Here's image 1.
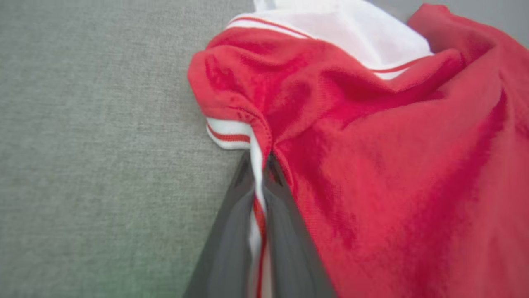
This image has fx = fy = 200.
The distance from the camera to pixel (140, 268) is 0.081 m.
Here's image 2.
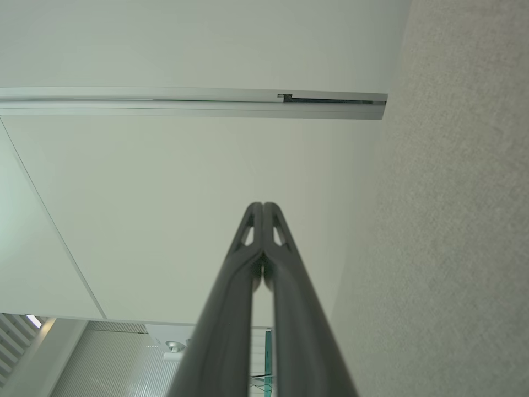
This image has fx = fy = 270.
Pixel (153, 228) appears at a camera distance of 0.904 m.
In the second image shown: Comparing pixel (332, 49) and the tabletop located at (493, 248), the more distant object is pixel (332, 49).
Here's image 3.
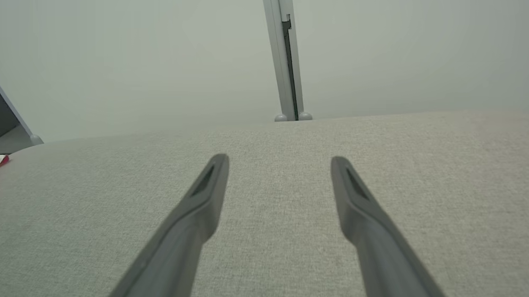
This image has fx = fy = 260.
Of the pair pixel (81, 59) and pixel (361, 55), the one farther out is pixel (81, 59).
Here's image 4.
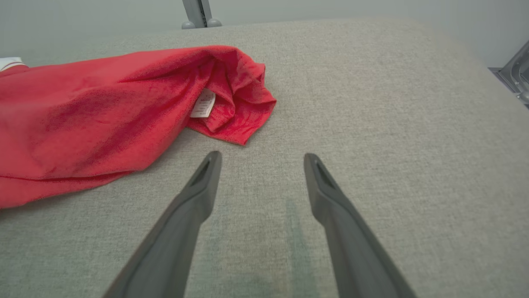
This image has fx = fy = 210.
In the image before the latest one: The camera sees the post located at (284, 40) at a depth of 0.659 m.
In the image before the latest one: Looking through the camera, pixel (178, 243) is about 0.069 m away.
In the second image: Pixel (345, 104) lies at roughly 0.656 m from the camera.
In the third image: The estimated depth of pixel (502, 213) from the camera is 0.215 m.
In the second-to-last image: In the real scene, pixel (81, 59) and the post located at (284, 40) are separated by 0.614 m, point to point.
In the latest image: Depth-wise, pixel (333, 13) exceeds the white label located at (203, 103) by 0.377 m.
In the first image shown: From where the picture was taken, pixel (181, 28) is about 0.136 m away.
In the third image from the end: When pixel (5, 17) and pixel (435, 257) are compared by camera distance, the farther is pixel (5, 17).
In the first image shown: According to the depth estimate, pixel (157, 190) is 0.093 m from the camera.
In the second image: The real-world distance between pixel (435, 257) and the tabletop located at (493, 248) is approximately 0.062 m.
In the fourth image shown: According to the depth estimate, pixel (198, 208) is 0.080 m from the camera.
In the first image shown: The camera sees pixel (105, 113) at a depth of 0.102 m.
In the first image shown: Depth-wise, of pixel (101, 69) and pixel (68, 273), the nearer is pixel (68, 273).
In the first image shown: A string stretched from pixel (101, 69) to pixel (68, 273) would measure 0.102 m.
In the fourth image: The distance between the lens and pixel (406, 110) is 0.198 m.
